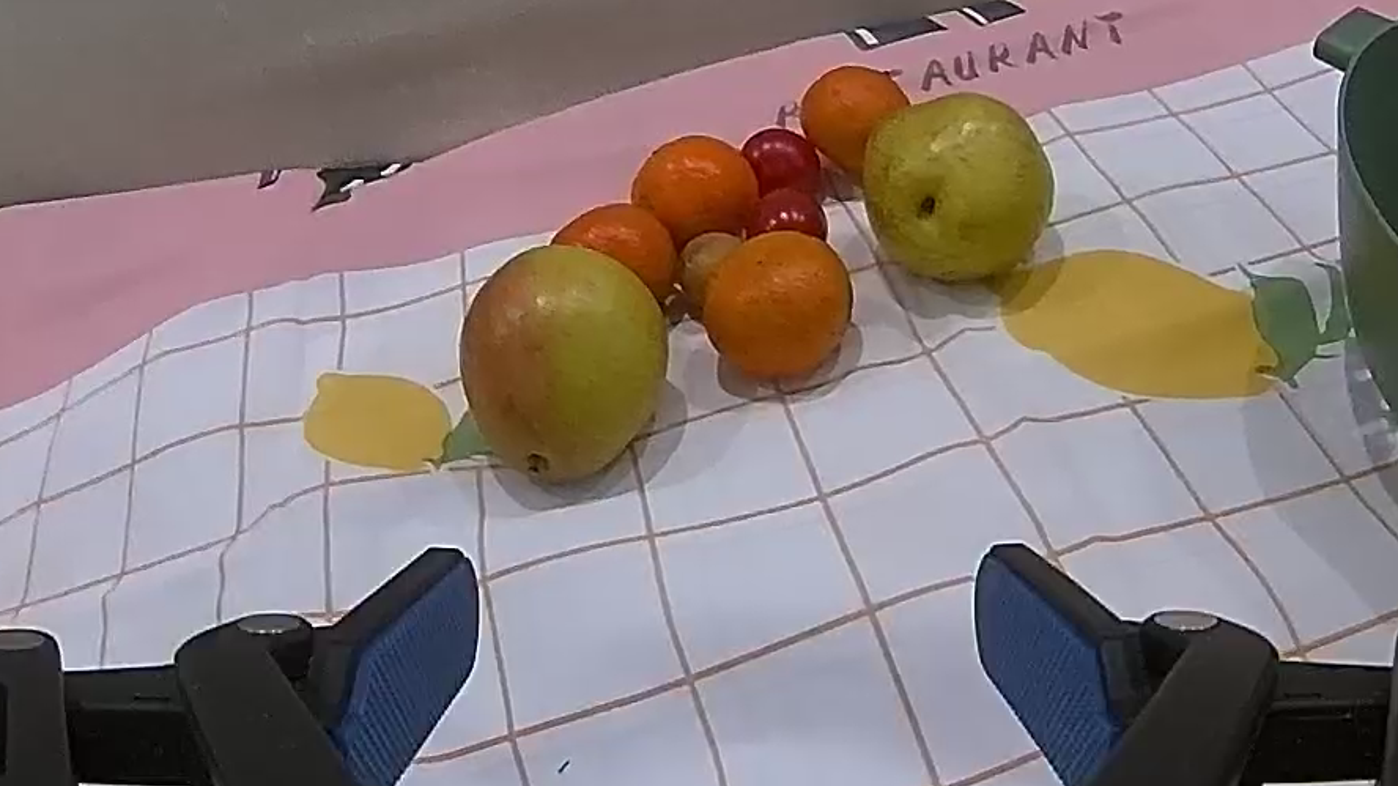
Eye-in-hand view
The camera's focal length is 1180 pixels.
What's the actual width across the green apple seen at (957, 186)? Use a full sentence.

The green apple seen at (957, 186) is approximately 6.1cm in width.

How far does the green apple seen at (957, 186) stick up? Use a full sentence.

The green apple seen at (957, 186) stands 5.4cm high.

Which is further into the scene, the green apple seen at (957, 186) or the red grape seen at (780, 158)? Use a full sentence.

In this photo, of the green apple seen at (957, 186) and the red grape seen at (780, 158), the more distant one is the red grape.

